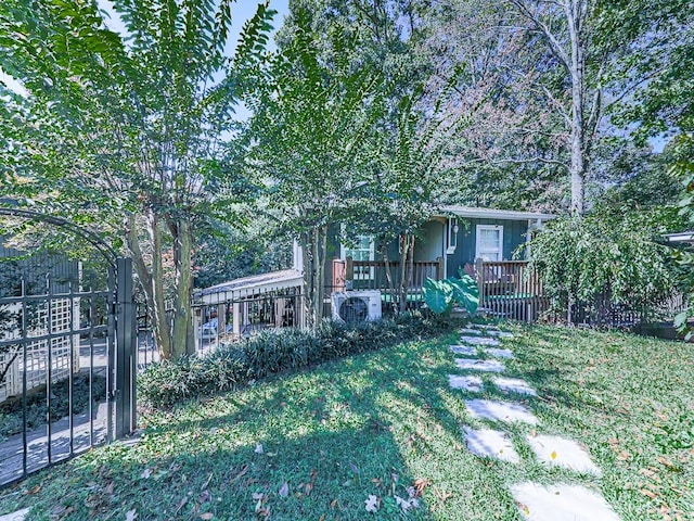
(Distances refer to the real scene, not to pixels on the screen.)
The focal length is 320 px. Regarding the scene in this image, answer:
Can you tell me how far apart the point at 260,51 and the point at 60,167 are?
2.42m

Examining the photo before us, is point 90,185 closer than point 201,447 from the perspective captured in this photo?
No

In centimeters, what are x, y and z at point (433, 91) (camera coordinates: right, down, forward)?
(332, -650, 1223)

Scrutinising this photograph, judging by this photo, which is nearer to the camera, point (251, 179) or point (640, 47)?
point (251, 179)

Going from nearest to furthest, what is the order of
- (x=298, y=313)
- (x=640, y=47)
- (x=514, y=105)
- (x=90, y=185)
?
(x=90, y=185), (x=298, y=313), (x=640, y=47), (x=514, y=105)

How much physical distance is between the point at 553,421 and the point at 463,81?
1362cm

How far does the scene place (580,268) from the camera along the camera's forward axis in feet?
20.1

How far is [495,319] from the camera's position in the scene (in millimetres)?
7020

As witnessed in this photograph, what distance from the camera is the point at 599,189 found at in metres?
14.1

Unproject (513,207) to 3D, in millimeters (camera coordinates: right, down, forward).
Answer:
(8121, -2566, 15477)

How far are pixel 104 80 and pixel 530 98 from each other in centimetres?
1369

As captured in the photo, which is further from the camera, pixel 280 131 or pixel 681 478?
pixel 280 131

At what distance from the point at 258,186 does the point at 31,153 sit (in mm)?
2236

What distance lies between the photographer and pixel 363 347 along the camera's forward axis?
523 centimetres

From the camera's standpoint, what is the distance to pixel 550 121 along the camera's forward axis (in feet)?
39.6

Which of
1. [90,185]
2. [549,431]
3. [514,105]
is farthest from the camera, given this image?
[514,105]

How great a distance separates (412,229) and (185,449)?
4720mm

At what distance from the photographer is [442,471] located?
230cm

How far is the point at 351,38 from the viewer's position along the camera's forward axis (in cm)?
470

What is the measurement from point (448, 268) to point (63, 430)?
8.93 metres

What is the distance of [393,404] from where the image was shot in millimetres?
3314

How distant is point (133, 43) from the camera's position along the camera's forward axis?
311 centimetres

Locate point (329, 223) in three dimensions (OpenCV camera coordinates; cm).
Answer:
(-29, -61, 518)
